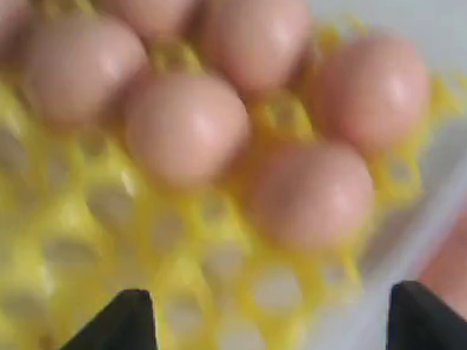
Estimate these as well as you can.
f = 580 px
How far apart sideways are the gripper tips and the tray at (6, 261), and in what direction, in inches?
Left by 3.2 in.
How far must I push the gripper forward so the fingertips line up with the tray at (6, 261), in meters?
0.064 m.
